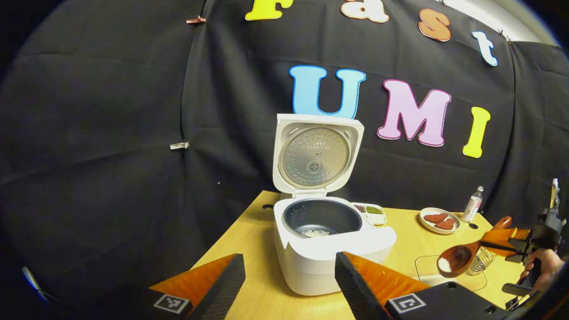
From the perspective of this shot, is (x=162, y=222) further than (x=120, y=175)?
Yes

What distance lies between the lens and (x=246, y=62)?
2.710 ft

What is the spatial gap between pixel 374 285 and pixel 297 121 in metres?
0.43

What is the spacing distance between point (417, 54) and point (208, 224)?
4.754 feet

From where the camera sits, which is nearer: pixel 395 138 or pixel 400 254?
pixel 400 254

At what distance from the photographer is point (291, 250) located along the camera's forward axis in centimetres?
33.1

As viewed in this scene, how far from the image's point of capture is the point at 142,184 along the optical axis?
0.70 metres

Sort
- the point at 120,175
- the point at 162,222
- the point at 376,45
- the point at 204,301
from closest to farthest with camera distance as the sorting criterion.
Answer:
the point at 204,301, the point at 120,175, the point at 376,45, the point at 162,222

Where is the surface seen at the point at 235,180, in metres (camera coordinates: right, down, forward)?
(-0.250, 0.118, 1.005)

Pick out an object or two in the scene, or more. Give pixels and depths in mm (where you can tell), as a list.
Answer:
- spoon (458,258)
- worktop (285,319): 296 mm
- open cooker (323,230): 568 mm
- rice cooker (323,255): 310 mm

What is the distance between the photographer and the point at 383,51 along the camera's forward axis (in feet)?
2.31

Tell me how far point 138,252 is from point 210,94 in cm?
90.1

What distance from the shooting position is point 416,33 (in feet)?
2.03

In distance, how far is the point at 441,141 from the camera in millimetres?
742

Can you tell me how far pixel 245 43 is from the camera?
795 mm

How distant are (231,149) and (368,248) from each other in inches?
31.43

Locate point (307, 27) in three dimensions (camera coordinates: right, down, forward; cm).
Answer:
(9.9, -68.2, 73.2)

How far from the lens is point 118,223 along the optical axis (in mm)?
571
